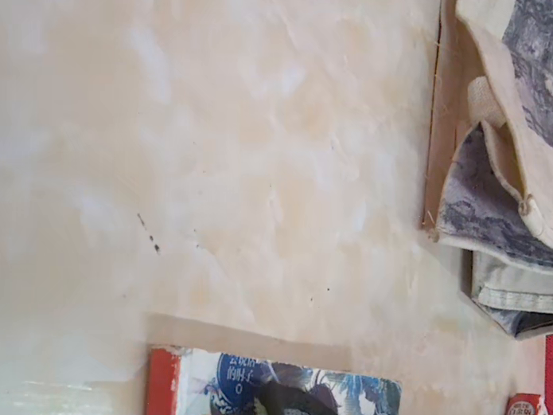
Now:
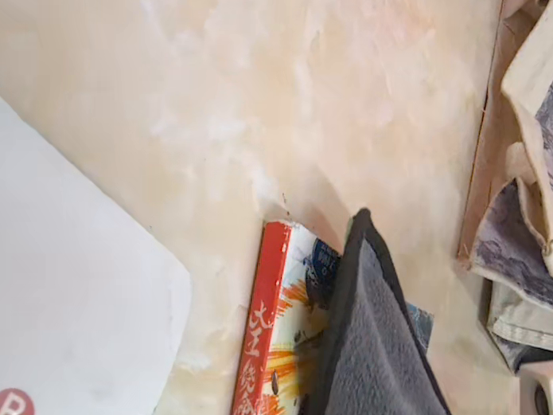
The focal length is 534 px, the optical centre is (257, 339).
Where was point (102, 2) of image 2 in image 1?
out of view
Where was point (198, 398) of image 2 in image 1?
out of view
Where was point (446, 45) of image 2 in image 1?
out of view
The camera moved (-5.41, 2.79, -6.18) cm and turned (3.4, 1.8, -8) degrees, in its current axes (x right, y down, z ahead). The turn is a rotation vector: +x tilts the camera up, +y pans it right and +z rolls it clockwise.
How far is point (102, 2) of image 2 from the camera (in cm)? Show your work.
Match in image 1: out of view, so can't triangulate
Depth by eye: about 16.8 cm
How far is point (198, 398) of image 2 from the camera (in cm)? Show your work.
Match in image 1: out of view, so can't triangulate
Depth by eye: about 21.3 cm
